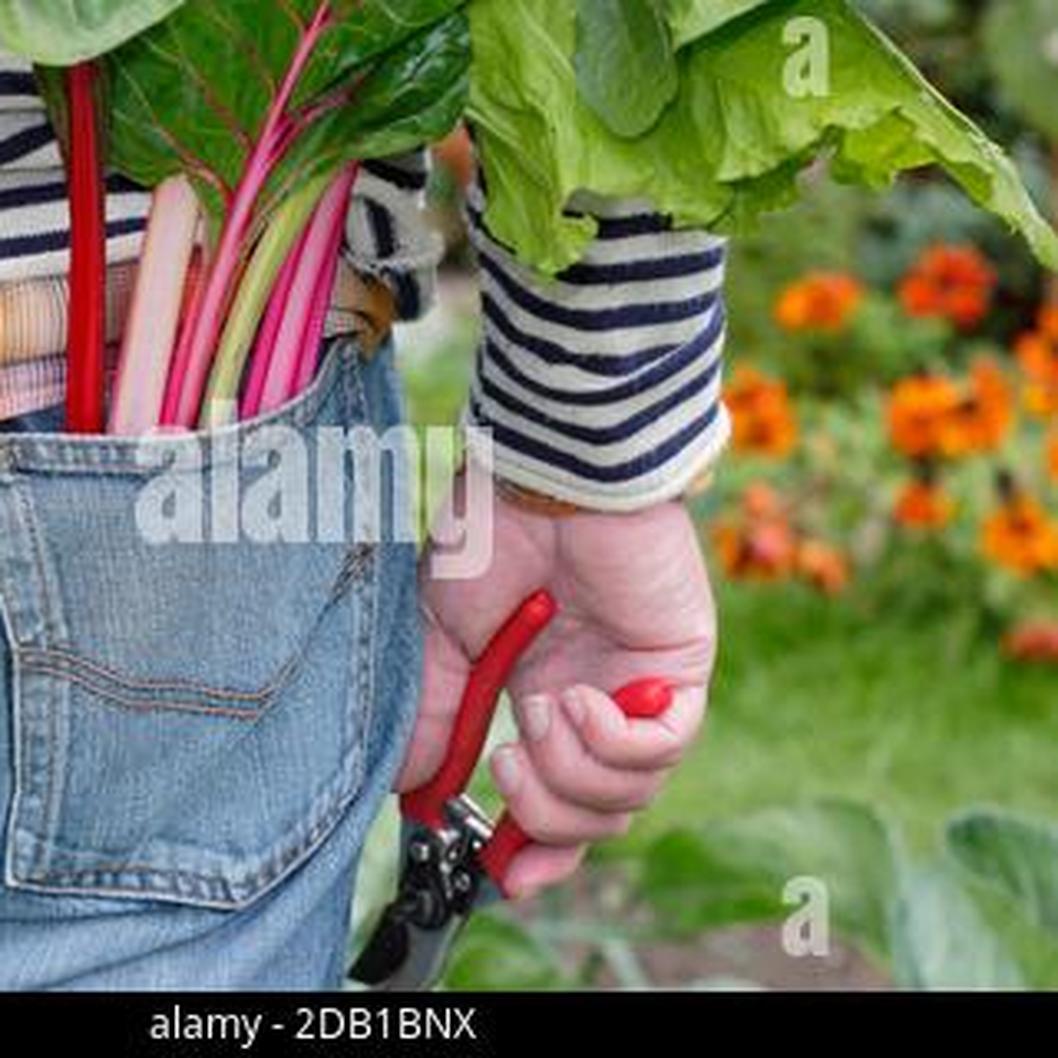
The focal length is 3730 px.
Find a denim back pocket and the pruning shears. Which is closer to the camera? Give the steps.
Denim back pocket: at (173, 652), depth ≈ 132.6 cm
Pruning shears: at (461, 824), depth ≈ 151.2 cm
Compare the depths: 132.6 < 151.2
Answer: denim back pocket
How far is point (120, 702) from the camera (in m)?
1.325
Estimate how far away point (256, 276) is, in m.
1.297
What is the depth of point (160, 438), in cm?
127.7
